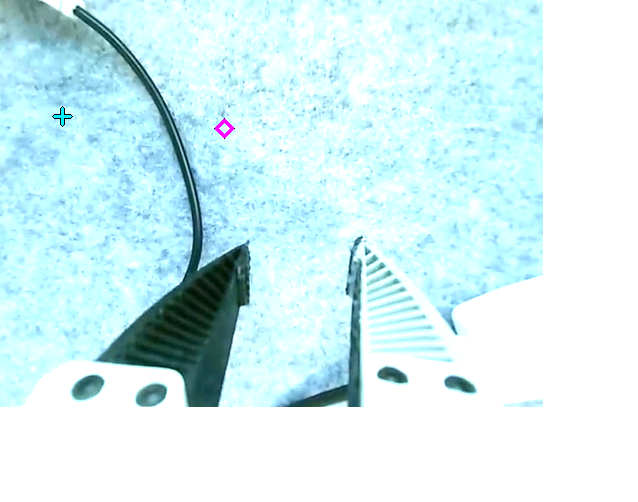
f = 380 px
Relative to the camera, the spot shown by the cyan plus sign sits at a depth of 5.7 inches.
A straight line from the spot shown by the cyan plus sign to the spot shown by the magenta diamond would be 2.5 inches long.
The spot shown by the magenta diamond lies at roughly 5.5 inches from the camera.
